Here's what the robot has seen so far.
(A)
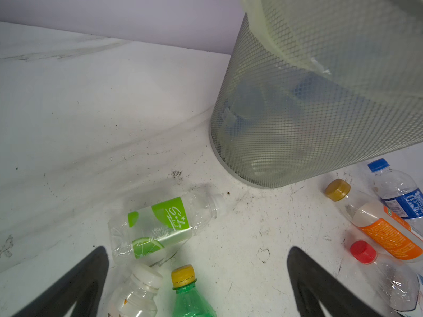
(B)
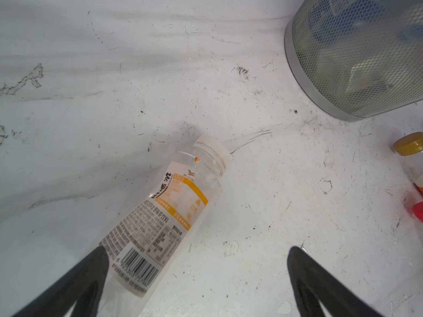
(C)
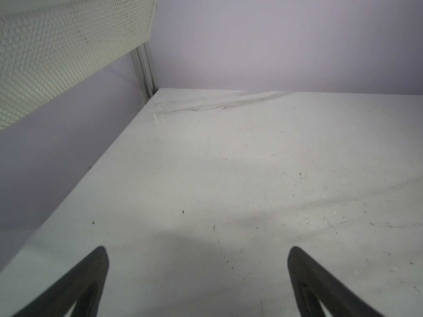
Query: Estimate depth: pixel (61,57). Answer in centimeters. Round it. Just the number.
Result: 11
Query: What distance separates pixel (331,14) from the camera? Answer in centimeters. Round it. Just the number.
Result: 32
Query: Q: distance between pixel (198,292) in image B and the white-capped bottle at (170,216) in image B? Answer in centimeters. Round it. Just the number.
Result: 10
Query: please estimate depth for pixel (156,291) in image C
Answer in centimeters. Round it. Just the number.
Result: 16
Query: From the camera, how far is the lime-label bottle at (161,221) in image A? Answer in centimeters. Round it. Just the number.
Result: 23
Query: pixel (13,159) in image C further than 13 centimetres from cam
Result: yes
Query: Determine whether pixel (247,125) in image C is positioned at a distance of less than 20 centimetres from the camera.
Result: no
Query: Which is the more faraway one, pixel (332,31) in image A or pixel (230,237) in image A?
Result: pixel (230,237) in image A
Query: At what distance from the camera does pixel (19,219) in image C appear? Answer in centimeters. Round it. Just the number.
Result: 21
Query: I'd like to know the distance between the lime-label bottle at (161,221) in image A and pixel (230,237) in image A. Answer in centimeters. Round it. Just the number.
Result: 13
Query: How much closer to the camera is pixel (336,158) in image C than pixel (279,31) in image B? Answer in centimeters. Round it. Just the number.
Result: 6
